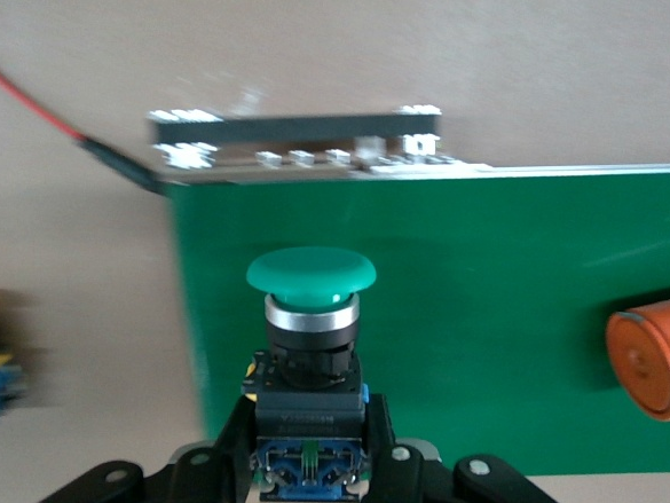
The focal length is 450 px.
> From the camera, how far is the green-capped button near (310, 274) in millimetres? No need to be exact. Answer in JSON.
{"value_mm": 127}
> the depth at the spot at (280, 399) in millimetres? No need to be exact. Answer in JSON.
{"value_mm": 129}
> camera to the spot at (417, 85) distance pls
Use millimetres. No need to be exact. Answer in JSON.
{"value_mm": 232}
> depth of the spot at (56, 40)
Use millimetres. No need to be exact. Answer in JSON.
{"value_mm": 227}
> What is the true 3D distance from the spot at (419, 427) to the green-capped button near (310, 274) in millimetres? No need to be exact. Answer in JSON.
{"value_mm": 119}
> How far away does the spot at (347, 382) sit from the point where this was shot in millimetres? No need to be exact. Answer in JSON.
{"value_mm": 135}
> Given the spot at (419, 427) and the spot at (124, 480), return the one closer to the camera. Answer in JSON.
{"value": "spot at (124, 480)"}
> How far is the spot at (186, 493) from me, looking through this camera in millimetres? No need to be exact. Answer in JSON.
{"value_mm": 97}
